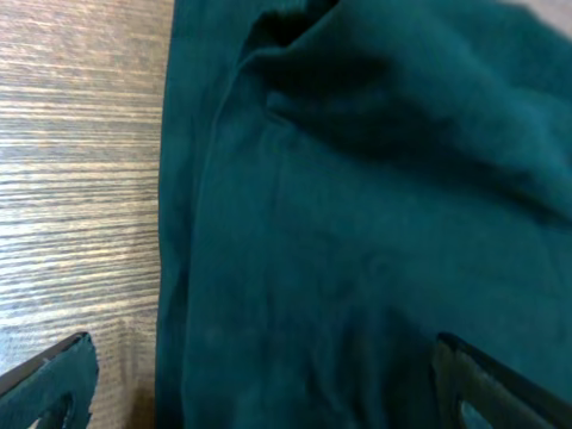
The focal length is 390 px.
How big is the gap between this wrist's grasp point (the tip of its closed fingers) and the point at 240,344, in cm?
3.6

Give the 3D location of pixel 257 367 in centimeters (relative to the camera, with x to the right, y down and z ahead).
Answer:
(-1.0, 5.1, 12.9)

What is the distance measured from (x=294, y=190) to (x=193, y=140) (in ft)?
0.138

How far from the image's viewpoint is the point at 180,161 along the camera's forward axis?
13.3 centimetres

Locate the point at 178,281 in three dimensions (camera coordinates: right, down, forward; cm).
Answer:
(-3.5, 2.2, 12.4)

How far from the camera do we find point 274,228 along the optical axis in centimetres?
14.2

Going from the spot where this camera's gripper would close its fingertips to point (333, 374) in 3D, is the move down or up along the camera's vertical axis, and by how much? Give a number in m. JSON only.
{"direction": "down", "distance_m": 0.024}

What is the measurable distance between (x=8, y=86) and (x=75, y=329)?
0.077 metres

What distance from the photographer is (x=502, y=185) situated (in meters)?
0.187

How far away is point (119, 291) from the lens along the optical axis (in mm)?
117

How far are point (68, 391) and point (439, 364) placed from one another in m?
0.085

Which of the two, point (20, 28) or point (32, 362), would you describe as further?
point (20, 28)

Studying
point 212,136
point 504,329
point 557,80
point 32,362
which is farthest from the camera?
point 557,80

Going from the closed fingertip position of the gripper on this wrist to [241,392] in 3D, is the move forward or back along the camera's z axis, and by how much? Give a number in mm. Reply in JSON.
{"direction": "forward", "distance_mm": 30}

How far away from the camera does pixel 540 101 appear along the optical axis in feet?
0.723

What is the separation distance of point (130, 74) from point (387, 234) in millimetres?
116

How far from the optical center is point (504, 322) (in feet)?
0.585

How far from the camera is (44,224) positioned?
111 millimetres

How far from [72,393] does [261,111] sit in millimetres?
111

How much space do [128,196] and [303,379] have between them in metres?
0.086

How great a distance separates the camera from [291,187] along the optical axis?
0.488 feet

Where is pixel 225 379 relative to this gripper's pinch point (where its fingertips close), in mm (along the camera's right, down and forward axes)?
(-14, 19, 29)

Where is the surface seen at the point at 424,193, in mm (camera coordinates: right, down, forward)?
(62, -9, 176)

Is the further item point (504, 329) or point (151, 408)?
point (504, 329)

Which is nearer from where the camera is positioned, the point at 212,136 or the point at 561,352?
the point at 212,136

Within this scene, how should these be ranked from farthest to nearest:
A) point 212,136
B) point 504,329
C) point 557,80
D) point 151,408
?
point 557,80
point 504,329
point 212,136
point 151,408

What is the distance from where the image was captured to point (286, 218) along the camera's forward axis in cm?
14.5
